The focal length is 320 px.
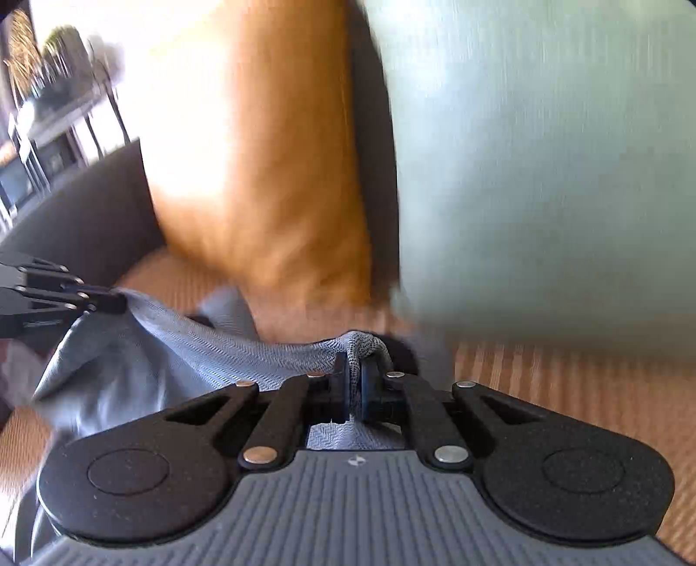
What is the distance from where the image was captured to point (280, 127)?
0.251m

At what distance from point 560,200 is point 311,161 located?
20.4 cm

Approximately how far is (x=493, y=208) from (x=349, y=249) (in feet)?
0.514

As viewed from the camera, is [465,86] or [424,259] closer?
[465,86]

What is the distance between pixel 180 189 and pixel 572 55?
41.5cm

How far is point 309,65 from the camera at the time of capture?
22.3 cm

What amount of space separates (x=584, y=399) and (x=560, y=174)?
7.49 inches

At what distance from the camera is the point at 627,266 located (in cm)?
16.4

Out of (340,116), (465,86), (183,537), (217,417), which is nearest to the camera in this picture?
(183,537)

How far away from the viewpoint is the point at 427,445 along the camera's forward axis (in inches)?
2.41

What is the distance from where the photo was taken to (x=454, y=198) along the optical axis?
0.723 ft

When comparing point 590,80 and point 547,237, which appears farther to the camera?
point 547,237

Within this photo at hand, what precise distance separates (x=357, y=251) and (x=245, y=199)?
124 mm

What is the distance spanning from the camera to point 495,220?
0.208 m

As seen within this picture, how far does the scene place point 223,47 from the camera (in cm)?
21.9

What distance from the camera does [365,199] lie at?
0.313 meters

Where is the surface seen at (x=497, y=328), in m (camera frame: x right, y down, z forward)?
(0.121, 0.028, 0.261)

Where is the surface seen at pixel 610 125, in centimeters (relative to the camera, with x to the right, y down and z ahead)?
(14.7, -9.8, 12.6)

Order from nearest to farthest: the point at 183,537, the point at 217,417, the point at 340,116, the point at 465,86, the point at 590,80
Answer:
the point at 183,537, the point at 217,417, the point at 590,80, the point at 465,86, the point at 340,116

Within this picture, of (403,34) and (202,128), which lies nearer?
(403,34)

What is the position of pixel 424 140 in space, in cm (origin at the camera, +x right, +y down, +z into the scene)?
(4.8, -11.0, 21.1)

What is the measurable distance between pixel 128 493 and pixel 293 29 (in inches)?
11.87

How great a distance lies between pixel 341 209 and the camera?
30.2 centimetres
